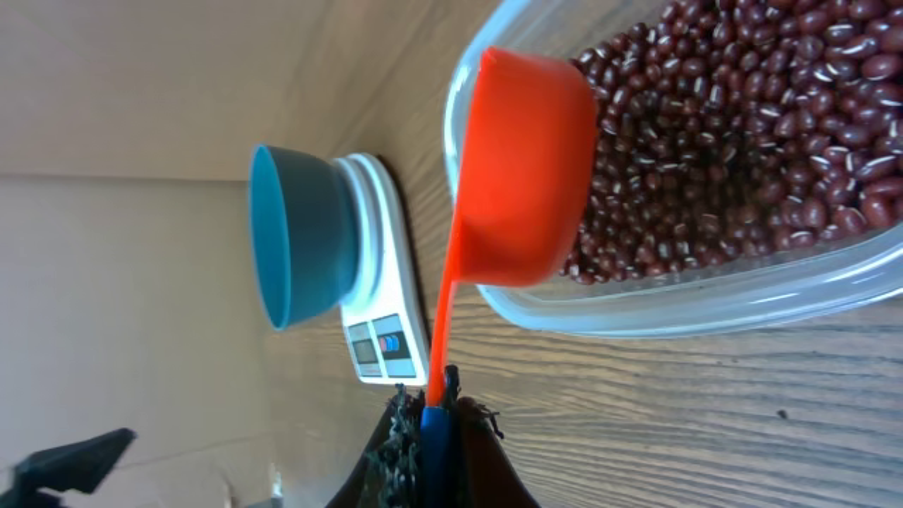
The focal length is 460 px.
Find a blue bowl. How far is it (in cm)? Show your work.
Location: (299, 196)
Edge pixels: (296, 152), (312, 315)
Size in pixels = √((312 − 296)² + (315 − 152)²) = 164 px
True size ≈ 13.6 cm
Depth = focal length × true size / size in pixels = 460 × 13.6 / 164 = 38.1 cm
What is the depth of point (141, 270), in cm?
99.9
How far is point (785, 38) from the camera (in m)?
0.134
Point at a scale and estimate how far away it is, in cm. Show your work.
Location: (384, 329)
Edge pixels: (351, 154), (394, 383)
Size in pixels = √((394 − 351)² + (383 − 154)²) = 233 px
True size ≈ 21.0 cm
Depth = focal length × true size / size in pixels = 460 × 21.0 / 233 = 41.5 cm
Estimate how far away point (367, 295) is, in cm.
40.8
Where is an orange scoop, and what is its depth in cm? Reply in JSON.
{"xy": [531, 124], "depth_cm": 10.4}
